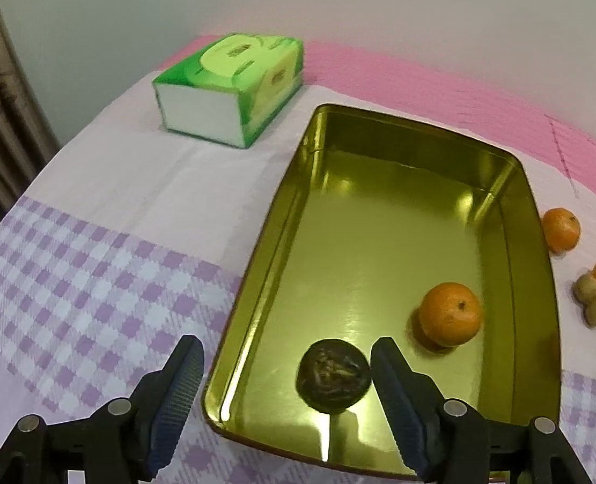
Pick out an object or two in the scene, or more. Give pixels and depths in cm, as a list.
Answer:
- dark fruit (333, 375): 15.0 cm
- green tissue box (231, 94): 23.9 cm
- tin (392, 150): 26.0 cm
- orange (451, 314): 16.4 cm
- cloth (97, 268): 20.4 cm

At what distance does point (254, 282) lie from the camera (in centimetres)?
16.5

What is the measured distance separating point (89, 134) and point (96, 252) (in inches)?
6.92

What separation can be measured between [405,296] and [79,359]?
0.213m

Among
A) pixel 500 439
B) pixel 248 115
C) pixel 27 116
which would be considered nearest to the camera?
pixel 500 439

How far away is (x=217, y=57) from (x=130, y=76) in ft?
1.489

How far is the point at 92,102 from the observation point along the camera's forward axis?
2.150 ft

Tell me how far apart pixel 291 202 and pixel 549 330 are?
183 millimetres

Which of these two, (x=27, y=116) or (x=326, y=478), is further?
(x=27, y=116)

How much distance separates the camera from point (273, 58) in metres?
0.268

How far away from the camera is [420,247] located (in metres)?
0.221

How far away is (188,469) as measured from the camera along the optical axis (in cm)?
13.7

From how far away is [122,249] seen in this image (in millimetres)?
212

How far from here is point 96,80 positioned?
1.948 feet

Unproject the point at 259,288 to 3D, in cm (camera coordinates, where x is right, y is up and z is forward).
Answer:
(-2.1, -2.6, 18.1)

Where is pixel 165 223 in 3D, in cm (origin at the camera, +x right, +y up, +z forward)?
(-9.6, 1.4, 22.7)

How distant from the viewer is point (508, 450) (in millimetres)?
57

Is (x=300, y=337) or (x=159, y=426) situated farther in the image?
(x=300, y=337)
